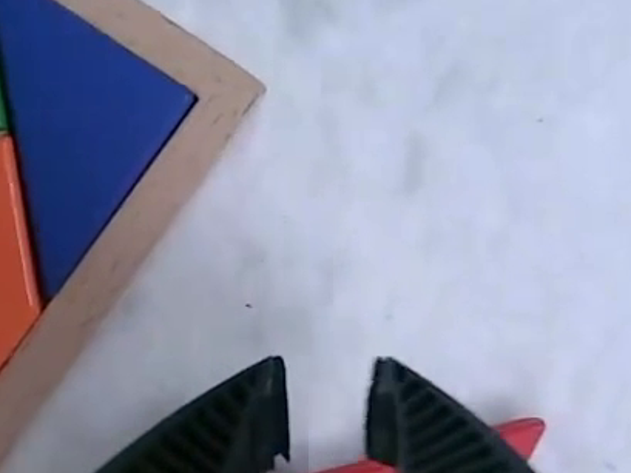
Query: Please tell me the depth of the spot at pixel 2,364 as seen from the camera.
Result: Looks like 130 mm.
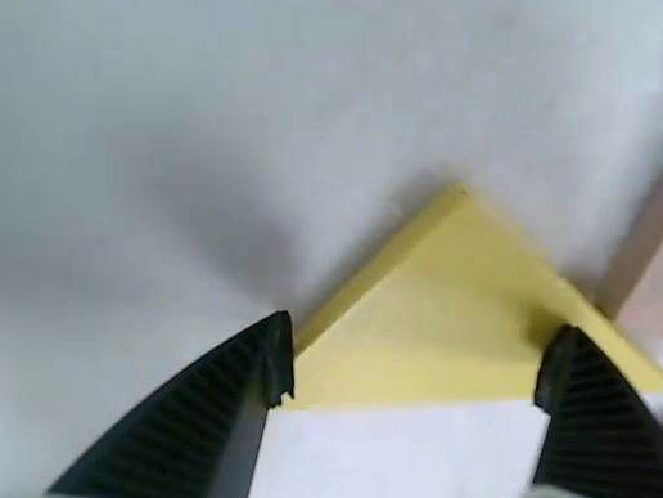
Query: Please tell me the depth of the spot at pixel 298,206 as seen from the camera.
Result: Looks like 111 mm.
